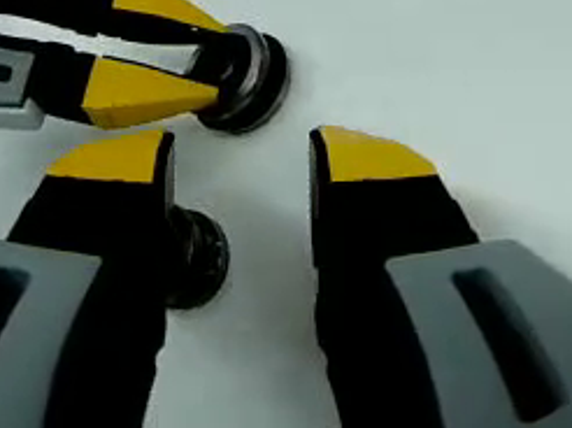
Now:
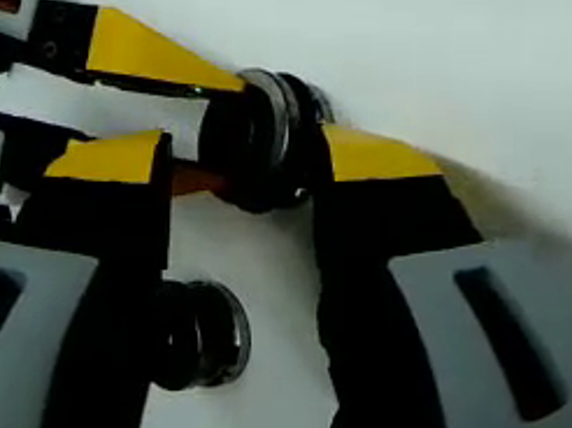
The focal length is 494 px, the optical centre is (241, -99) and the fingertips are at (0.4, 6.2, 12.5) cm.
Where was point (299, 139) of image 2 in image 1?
[268, 79]
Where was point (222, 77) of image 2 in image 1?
[214, 24]
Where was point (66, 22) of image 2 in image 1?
out of view
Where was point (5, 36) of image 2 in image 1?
out of view
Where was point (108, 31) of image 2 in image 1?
out of view
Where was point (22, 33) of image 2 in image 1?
out of view
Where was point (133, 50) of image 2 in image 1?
out of view
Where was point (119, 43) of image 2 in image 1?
out of view
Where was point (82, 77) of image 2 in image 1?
[95, 28]
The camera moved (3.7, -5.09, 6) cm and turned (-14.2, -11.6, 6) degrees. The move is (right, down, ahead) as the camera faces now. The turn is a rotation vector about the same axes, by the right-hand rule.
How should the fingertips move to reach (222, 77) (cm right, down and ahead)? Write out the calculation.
Match in image 1: (214, 24)
Lens distortion: small
With the camera's turn undone = (214, 24) rotated by (14.2, 11.6, -6) degrees = (321, -104)
Disparity in y = -104 - 77 = -181 px
Pixels from centre = -104 - (-99) = -5 px
Depth = (focal length * move down - pixels from centre * move ahead) / disparity = (494 * (-5.09) - (-5) * 6) / (-181) = (-2514.46 - (-30)) / (-181) = -2484.46 / (-181) = 13.7 cm
Right of the camera ≈ -0.6 cm
Down from the camera ≈ 5.1 cm
Offset = (right, down, depth) - fingertips = (-0.6, 5.1, 13.7) - (0.4, 6.2, 12.5) = (-1.0, -1.1, 1.2) cm
Between the fingers? maybe
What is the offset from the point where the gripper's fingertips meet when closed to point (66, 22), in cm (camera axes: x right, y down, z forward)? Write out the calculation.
Match in image 1: out of view, so can't triangulate
Depth by eye ≈ 13.8 cm
Right of the camera ≈ -5.2 cm
Down from the camera ≈ 3.6 cm
Offset = (right, down, depth) - fingertips = (-5.2, 3.6, 13.8) - (0.4, 6.2, 12.5) = (-5.6, -2.6, 1.3) cm
Between the fingers? no
